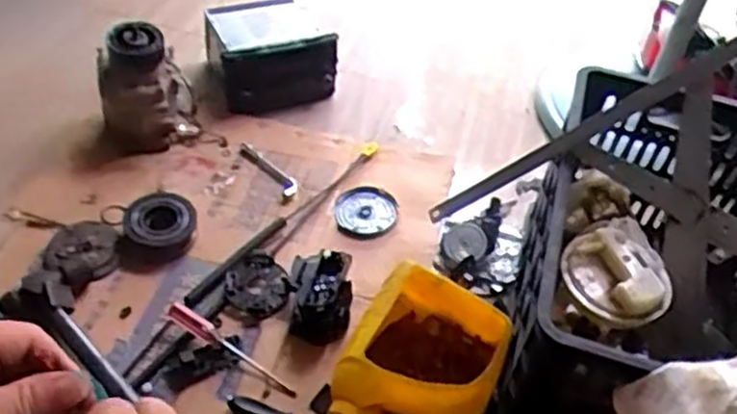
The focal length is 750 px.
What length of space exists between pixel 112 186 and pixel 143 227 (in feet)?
0.292

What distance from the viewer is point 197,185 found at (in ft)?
3.704

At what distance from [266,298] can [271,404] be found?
14.6 centimetres

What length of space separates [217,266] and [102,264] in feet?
0.505

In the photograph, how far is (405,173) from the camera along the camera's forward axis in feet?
4.087

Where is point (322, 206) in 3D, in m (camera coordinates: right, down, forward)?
(-0.071, -0.001, 1.164)

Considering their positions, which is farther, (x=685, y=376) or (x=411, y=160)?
(x=411, y=160)

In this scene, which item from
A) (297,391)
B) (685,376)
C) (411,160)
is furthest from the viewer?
(411,160)

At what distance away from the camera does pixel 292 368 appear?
38.56 inches

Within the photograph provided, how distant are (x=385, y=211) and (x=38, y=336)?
827 millimetres

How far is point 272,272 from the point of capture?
1043 millimetres

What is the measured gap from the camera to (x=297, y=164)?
122.3 cm

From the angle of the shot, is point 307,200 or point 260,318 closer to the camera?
point 260,318

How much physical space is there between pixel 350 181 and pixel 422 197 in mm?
124

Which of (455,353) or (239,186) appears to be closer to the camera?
(455,353)

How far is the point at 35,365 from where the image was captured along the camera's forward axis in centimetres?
37.6

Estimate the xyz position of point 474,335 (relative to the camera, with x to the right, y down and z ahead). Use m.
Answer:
(0.144, 0.173, 1.008)

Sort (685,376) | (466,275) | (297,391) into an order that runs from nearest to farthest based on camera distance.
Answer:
(685,376)
(297,391)
(466,275)

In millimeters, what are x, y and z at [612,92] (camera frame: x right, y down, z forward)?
(360, -168, 1103)

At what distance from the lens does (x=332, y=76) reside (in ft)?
4.333

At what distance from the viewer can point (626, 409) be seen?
0.740 metres

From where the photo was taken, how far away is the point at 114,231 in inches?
40.42

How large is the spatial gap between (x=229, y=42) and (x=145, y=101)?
23.7 centimetres
